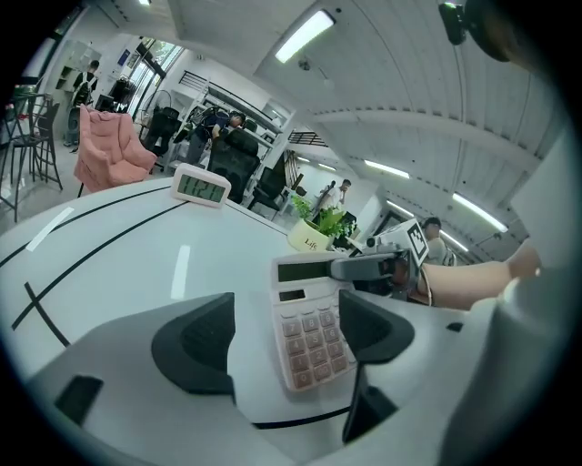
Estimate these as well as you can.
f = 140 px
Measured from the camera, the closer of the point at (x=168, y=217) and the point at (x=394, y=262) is the point at (x=394, y=262).
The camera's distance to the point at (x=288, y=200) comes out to 3.71 m.
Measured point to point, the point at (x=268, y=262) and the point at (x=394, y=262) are 0.22 m apart.
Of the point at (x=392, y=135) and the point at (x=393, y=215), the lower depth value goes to the point at (x=392, y=135).
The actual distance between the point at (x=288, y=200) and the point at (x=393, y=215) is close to 4.77 m.
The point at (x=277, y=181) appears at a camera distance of 2.55 m.
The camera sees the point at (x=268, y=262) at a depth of 0.28 m.
